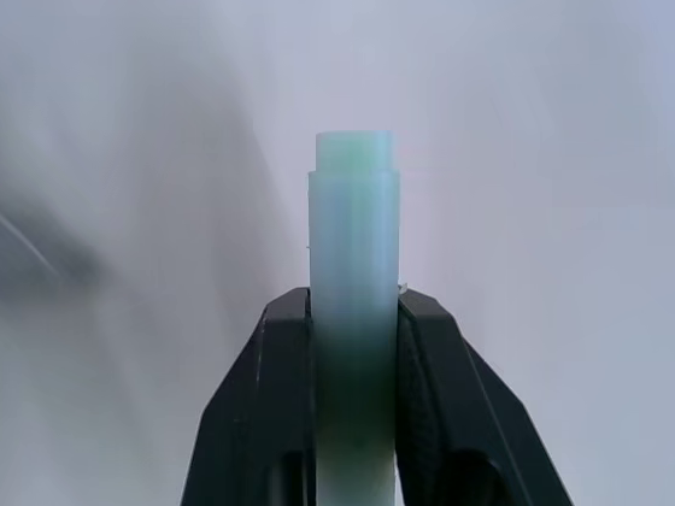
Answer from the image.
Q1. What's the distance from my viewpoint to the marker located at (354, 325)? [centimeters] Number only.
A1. 7.6

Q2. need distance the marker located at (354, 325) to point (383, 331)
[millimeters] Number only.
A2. 5

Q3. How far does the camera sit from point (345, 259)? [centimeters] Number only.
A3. 7.6

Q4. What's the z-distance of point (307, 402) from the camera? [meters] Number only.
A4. 0.059

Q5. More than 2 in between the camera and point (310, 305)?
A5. yes

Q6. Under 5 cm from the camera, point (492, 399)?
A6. no

